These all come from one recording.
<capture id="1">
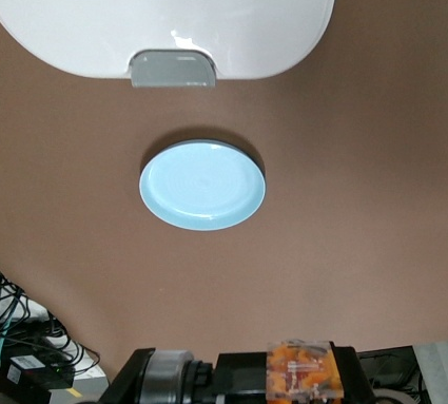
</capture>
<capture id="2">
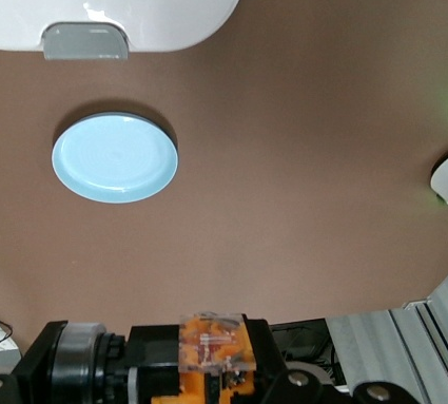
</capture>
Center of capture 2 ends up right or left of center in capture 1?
right
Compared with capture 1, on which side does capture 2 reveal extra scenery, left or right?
right
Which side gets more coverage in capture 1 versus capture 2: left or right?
left
